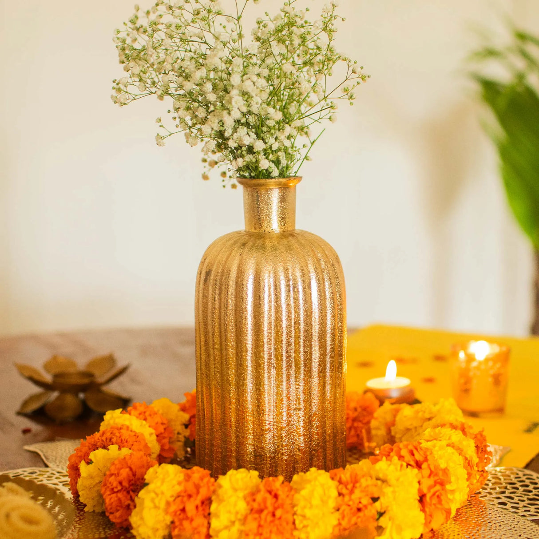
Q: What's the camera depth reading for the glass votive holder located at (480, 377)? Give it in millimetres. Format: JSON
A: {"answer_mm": 991}
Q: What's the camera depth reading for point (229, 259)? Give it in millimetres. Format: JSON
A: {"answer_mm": 784}
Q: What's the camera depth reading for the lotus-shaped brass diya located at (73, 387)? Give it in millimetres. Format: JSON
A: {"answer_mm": 983}
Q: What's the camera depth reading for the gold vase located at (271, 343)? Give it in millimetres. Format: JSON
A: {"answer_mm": 776}
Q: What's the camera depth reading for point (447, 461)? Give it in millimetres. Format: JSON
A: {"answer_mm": 761}
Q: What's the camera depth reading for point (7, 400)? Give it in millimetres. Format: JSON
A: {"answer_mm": 1035}
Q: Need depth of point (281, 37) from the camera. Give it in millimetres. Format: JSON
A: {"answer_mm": 774}
